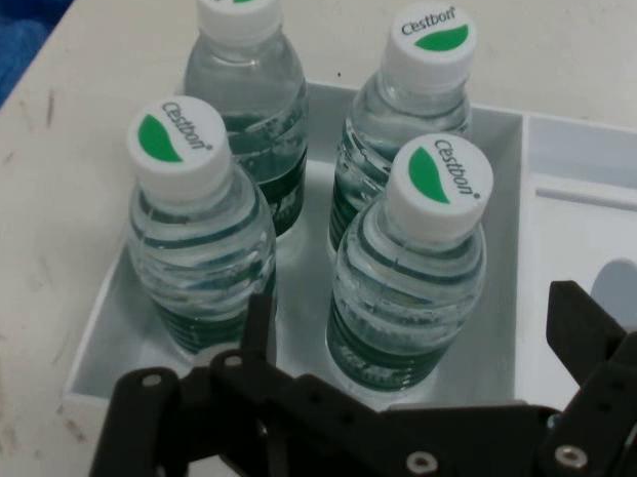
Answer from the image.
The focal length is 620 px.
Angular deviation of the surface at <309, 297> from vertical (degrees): 90°
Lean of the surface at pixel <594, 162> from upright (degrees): 2°
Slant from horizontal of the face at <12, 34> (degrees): 4°
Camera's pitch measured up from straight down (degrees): 28°
